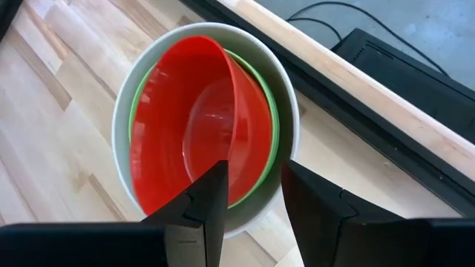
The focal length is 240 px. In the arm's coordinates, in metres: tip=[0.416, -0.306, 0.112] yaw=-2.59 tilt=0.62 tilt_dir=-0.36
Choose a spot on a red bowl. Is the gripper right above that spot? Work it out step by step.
Red bowl: pixel (203, 122)
Spot straight below the gripper: (300, 168)
Offset right in the picture ≈ -0.065 m
Offset up in the picture ≈ 0.035 m
Picture right, in the arm's axes = (cos(yaw), sin(yaw)) = (cos(-2.59), sin(-2.59)) = (-0.852, -0.524)
Picture up, in the arm's axes = (-sin(yaw), cos(yaw)) = (0.524, -0.852)
Move = offset right × picture right + offset up × picture up = -0.065 × (-0.852, -0.524) + 0.035 × (0.524, -0.852) = (0.074, 0.004) m
Goal = tip + move = (0.416, -0.306) + (0.074, 0.004) = (0.490, -0.302) m
Length of the move = √(0.074² + 0.004²) = 0.074 m
Lined up (within 0.02 m)? 0.074 ≥ 0.02, so no
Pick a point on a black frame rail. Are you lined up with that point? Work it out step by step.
Black frame rail: pixel (431, 170)
Spot straight below the gripper: (300, 168)
Offset right in the picture ≈ 0.090 m
Offset up in the picture ≈ 0.000 m
Picture right, in the arm's axes = (cos(yaw), sin(yaw)) = (cos(-2.59), sin(-2.59)) = (-0.852, -0.524)
Picture up, in the arm's axes = (-sin(yaw), cos(yaw)) = (0.524, -0.852)
Move = offset right × picture right + offset up × picture up = 0.090 × (-0.852, -0.524) + 0.000 × (0.524, -0.852) = (-0.077, -0.047) m
Goal = tip + move = (0.416, -0.306) + (-0.077, -0.047) = (0.339, -0.353) m
Length of the move = √((-0.077)² + (-0.047)²) = 0.090 m
Lined up (within 0.02 m)? 0.090 ≥ 0.02, so no
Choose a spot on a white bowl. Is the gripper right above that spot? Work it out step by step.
White bowl: pixel (234, 39)
Spot straight below the gripper: (300, 168)
Offset right in the picture ≈ -0.029 m
Offset up in the picture ≈ 0.087 m
Picture right, in the arm's axes = (cos(yaw), sin(yaw)) = (cos(-2.59), sin(-2.59)) = (-0.852, -0.524)
Picture up, in the arm's axes = (-sin(yaw), cos(yaw)) = (0.524, -0.852)
Move = offset right × picture right + offset up × picture up = -0.029 × (-0.852, -0.524) + 0.087 × (0.524, -0.852) = (0.070, -0.059) m
Goal = tip + move = (0.416, -0.306) + (0.070, -0.059) = (0.486, -0.365) m
Length of the move = √(0.070² + (-0.059)²) = 0.092 m
Lined up (within 0.02 m)? 0.092 ≥ 0.02, so no
